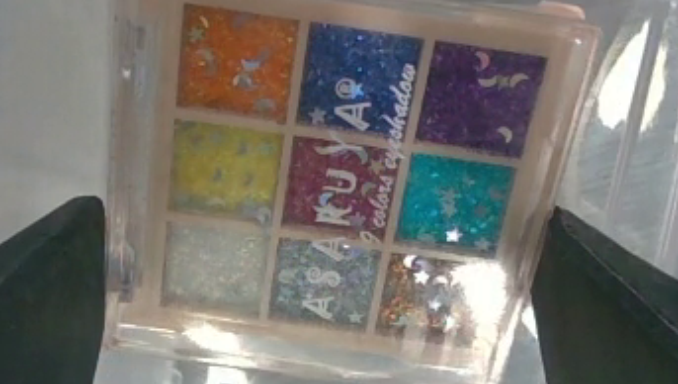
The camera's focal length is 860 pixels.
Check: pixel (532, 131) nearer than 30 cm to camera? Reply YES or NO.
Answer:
YES
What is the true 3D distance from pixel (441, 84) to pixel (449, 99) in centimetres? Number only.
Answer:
0.3
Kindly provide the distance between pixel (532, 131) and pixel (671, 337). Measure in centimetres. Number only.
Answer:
4.6
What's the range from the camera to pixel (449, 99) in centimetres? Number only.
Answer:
12.8
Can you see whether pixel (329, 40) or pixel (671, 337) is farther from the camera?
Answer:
pixel (329, 40)
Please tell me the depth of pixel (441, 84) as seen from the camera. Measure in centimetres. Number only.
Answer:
12.7
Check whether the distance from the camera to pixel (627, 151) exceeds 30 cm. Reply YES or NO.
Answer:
NO
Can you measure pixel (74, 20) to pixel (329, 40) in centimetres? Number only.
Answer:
7.7
